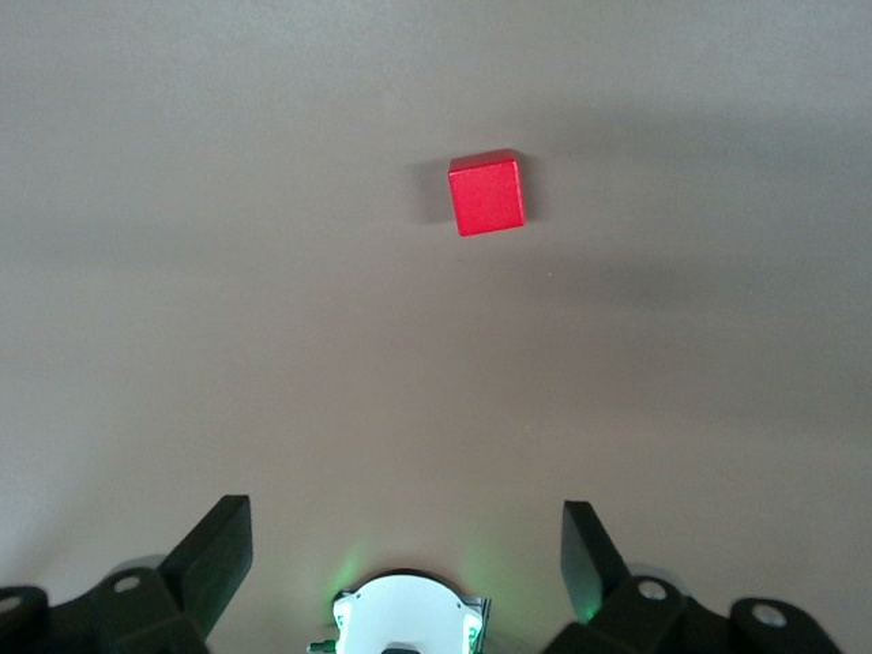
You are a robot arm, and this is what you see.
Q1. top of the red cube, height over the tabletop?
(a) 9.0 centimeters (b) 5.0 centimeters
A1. (b) 5.0 centimeters

